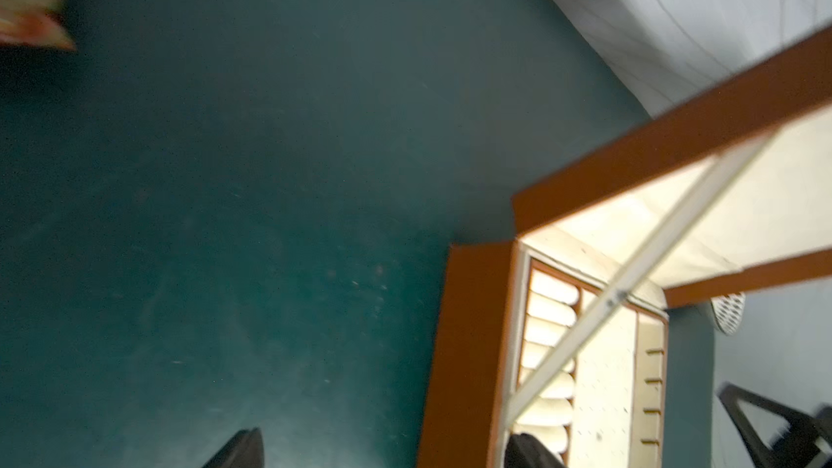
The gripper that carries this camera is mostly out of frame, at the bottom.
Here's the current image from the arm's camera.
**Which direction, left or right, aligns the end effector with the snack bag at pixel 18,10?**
left

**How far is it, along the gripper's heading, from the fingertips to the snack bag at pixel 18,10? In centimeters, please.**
6.9

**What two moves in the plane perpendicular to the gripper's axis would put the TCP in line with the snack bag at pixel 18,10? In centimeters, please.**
left by 12.1; up by 10.9

